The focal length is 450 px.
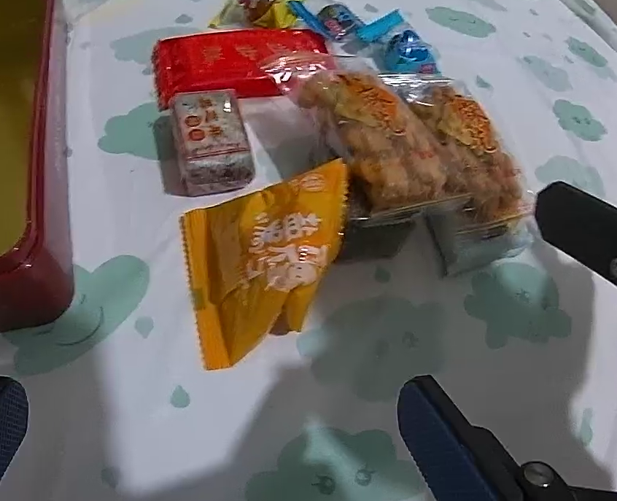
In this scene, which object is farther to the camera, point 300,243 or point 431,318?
point 431,318

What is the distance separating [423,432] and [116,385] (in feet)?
0.365

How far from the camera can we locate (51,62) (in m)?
0.172

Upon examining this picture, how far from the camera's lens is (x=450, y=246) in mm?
197

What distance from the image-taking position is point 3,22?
0.765 ft

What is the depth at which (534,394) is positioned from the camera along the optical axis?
0.602ft

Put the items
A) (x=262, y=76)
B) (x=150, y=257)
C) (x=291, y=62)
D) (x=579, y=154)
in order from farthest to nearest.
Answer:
(x=579, y=154)
(x=262, y=76)
(x=291, y=62)
(x=150, y=257)

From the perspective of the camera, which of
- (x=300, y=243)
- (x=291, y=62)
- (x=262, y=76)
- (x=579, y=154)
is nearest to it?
(x=300, y=243)

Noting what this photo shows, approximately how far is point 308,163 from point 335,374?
104 millimetres

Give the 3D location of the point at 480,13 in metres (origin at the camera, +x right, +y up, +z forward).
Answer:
(0.175, 0.220, 0.365)

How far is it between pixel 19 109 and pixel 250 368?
19.1cm

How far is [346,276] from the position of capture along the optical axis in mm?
193

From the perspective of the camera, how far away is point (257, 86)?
23.4 cm

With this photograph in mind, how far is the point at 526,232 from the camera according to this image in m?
0.209

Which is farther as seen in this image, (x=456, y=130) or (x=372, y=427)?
(x=456, y=130)

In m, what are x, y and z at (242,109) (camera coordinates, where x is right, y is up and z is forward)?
(-0.034, 0.076, 0.232)

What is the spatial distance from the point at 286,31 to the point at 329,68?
81mm

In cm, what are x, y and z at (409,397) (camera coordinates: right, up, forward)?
(2.6, -3.6, 10.7)

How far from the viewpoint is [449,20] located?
0.339 m

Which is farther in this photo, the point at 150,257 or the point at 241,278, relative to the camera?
the point at 150,257

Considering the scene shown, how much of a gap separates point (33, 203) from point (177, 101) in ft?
0.304

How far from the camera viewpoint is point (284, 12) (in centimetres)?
26.1

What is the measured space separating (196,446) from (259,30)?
23.3 centimetres
